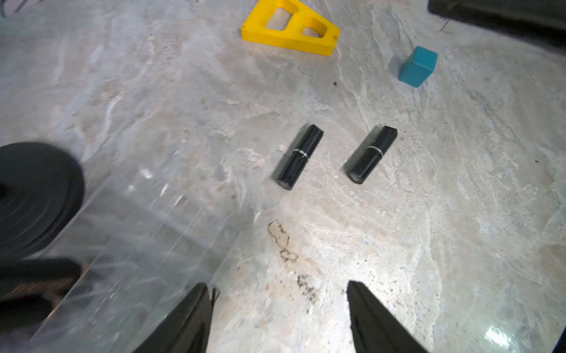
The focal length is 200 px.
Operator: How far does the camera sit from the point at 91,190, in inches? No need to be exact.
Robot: 8 in.
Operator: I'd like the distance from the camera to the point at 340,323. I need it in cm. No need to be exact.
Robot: 19 cm.
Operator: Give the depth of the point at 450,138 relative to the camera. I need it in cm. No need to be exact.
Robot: 26 cm.
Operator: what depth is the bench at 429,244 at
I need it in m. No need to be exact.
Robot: 0.22 m.
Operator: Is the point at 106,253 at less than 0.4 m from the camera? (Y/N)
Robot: Y.
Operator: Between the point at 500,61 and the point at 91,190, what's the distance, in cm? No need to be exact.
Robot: 58 cm.
